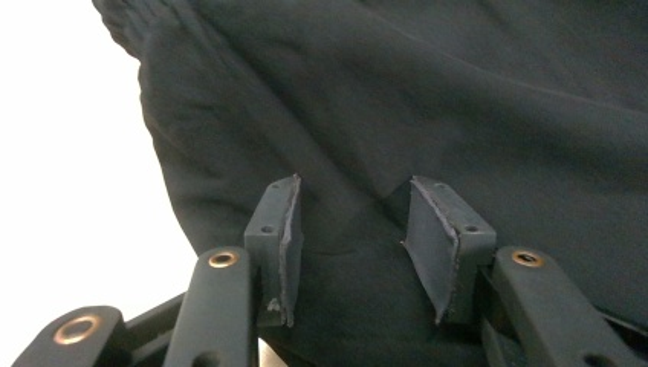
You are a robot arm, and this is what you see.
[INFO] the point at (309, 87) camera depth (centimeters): 12
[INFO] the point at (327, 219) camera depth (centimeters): 11
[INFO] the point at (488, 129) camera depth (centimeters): 11
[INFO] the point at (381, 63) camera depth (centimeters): 12
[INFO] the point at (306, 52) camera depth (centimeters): 12
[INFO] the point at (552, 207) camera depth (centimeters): 10
